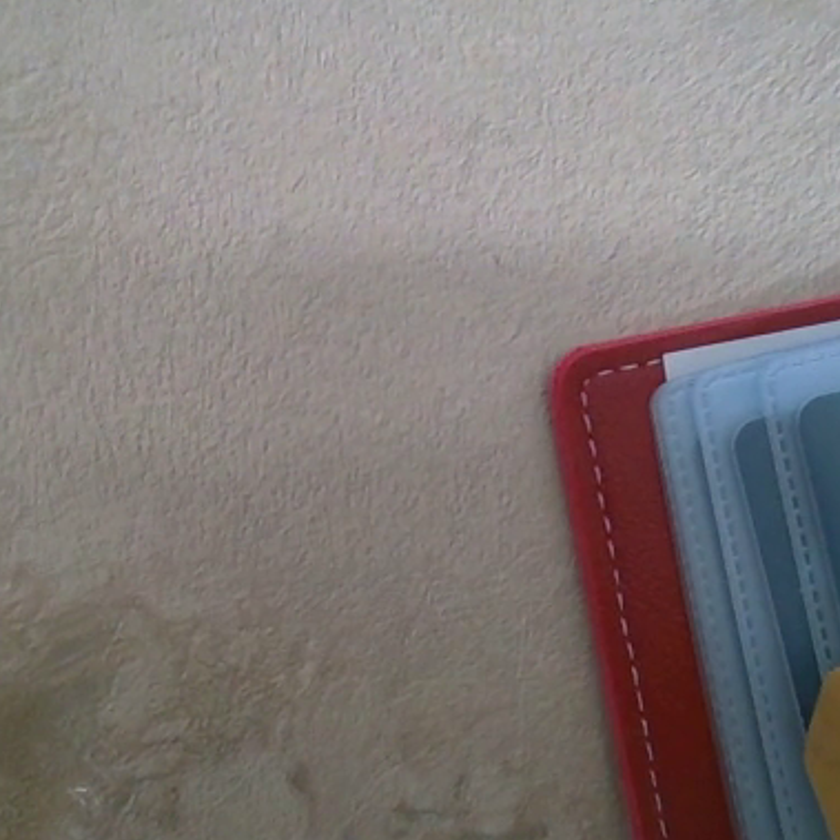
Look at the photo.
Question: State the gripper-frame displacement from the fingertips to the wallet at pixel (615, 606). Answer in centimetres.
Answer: Shift 2.8 centimeters to the right, 0.6 centimeters up and 1.1 centimeters forward.

